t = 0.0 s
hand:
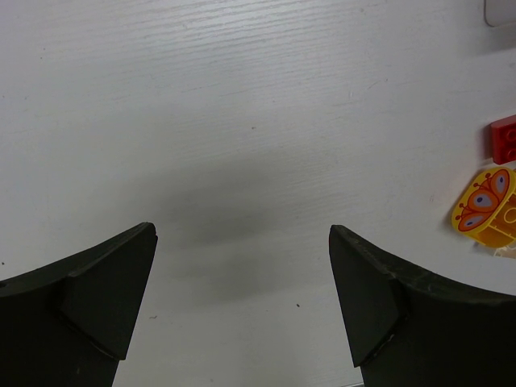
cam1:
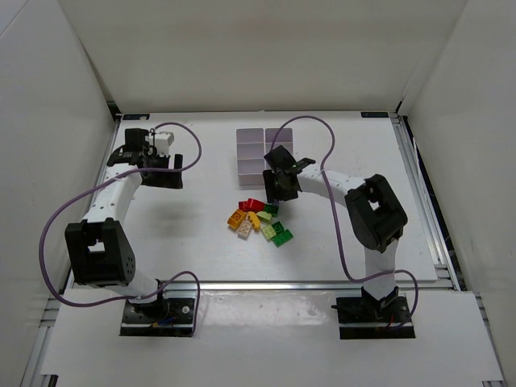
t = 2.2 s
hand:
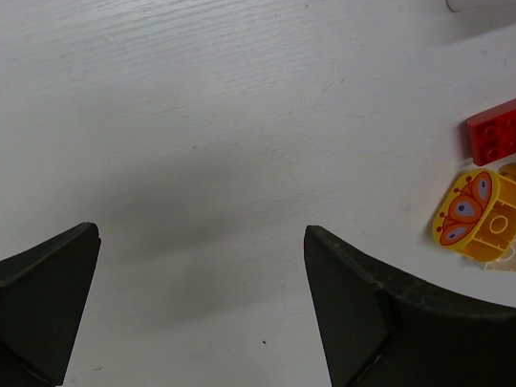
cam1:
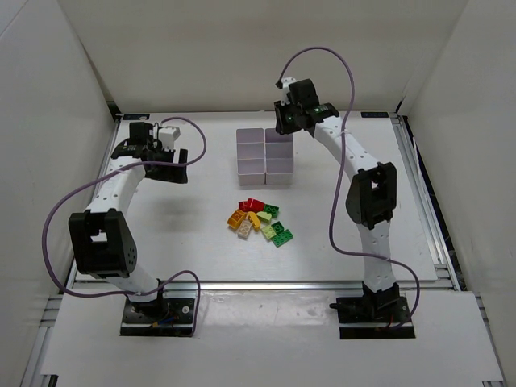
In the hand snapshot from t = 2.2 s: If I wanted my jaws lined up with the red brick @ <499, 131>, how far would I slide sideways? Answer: right by 20.4 cm
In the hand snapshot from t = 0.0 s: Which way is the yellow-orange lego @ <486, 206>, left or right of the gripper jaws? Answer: right
